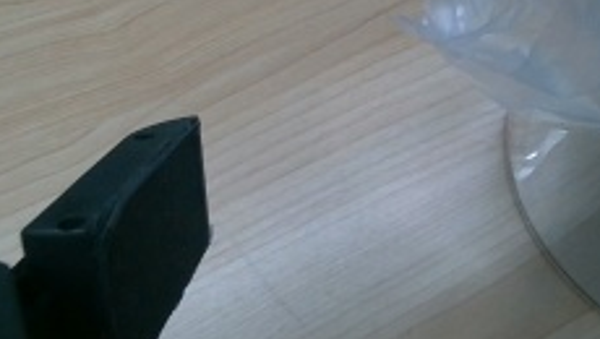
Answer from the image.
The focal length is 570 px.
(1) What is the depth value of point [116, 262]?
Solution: 2.9 inches
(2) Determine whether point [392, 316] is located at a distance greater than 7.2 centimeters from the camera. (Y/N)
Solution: Y
